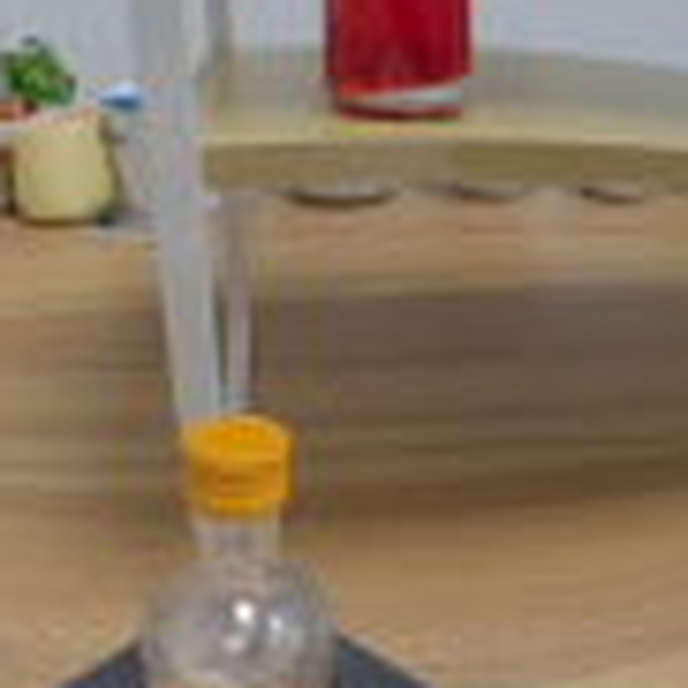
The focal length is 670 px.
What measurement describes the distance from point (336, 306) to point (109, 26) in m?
1.711

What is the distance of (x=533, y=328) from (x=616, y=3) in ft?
6.434

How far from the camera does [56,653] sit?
7.54 inches

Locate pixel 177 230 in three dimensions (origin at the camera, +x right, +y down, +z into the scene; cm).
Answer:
(-3.7, -2.5, 14.2)

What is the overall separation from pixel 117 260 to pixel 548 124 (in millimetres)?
381

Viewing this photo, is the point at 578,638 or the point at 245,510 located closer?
the point at 245,510

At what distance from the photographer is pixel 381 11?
140mm

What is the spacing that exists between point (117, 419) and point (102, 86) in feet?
5.891

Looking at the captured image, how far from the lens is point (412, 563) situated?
239 mm

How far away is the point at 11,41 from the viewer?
166.7 cm

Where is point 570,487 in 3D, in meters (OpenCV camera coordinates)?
(0.101, 0.062, 0.273)

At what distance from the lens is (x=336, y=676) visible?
113 mm

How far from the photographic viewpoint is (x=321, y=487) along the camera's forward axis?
27.3cm

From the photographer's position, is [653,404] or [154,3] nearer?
[154,3]

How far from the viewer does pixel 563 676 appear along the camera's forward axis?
19.3cm

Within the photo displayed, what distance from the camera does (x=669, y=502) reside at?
0.262 metres

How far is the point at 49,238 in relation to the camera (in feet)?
1.659

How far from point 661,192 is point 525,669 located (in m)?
0.586

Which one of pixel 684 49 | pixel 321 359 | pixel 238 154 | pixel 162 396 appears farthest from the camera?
pixel 684 49

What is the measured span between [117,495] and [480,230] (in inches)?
14.43

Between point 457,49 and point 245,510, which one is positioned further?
point 457,49

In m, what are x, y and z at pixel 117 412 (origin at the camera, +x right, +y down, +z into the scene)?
(-0.110, 0.034, 0.310)

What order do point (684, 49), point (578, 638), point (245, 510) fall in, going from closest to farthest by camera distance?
1. point (245, 510)
2. point (578, 638)
3. point (684, 49)
